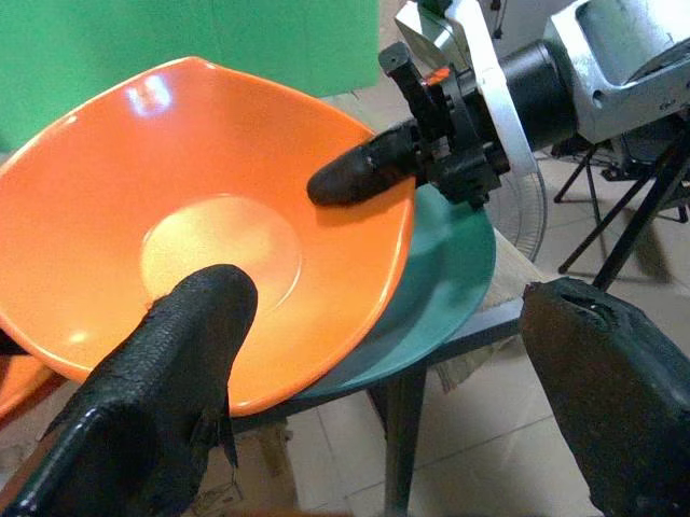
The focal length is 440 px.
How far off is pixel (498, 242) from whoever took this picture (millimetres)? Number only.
287
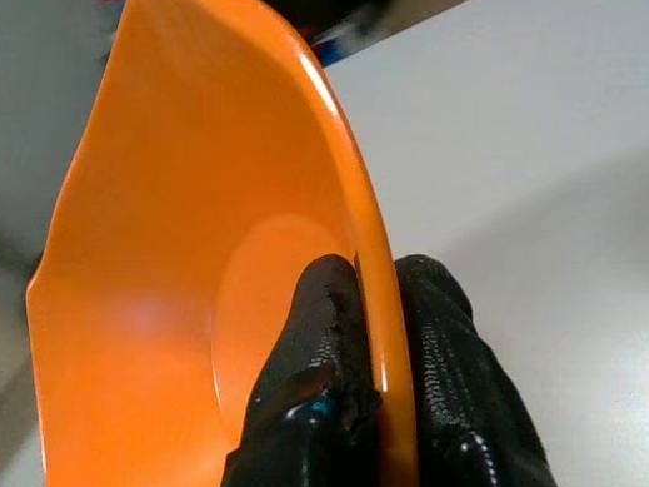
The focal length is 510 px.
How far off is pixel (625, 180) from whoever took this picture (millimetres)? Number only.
234
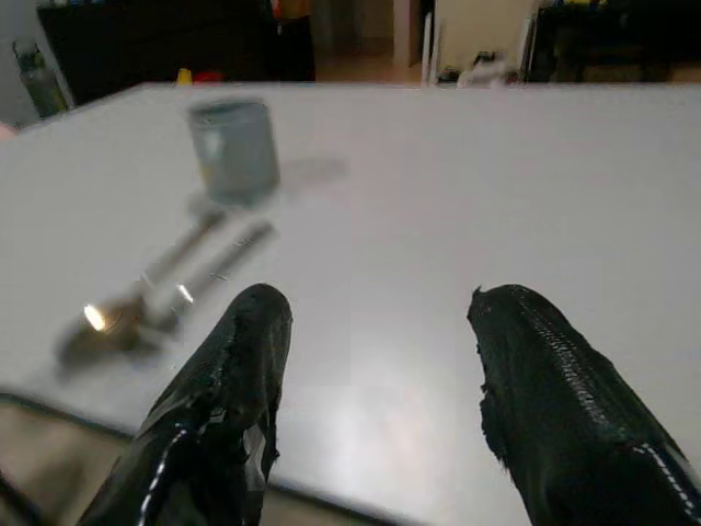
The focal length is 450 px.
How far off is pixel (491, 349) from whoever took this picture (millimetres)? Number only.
91
